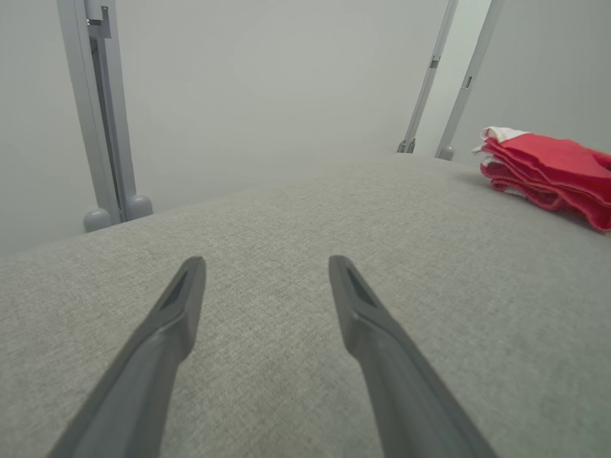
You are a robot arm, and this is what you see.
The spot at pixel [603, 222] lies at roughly thirty-one centimetres from the camera.
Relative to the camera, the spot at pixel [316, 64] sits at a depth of sixty-nine centimetres.
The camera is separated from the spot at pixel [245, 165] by sixty-six centimetres.
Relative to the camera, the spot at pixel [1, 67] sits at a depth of thirty centimetres.
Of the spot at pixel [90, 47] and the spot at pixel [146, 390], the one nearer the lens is the spot at pixel [146, 390].
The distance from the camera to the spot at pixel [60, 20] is thirty-three centimetres.
